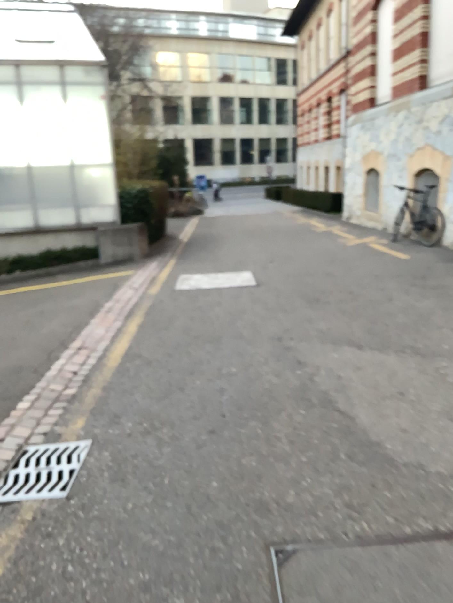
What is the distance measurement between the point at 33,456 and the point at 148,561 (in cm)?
112

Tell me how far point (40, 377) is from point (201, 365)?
3.97ft

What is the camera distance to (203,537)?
6.73ft

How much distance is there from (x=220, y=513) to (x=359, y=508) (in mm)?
586

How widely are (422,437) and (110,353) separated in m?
2.59

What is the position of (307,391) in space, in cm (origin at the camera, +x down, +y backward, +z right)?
(59, -339, 53)

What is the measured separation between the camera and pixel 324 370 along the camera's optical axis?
3.75 meters

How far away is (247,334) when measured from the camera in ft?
15.4

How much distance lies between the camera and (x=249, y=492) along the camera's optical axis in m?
2.34

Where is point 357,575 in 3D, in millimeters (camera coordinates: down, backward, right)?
(964, -1834, 459)

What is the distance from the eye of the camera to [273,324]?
4939 millimetres

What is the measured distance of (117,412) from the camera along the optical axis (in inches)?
127

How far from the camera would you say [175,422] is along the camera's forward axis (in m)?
3.06

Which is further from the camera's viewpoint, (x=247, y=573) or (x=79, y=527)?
(x=79, y=527)

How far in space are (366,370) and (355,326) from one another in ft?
3.47

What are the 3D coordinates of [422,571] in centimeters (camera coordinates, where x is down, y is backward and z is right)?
(95, -184, 69)

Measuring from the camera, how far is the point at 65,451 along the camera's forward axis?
2.79m

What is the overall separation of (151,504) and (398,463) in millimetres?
1186

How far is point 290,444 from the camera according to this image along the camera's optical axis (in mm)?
2744
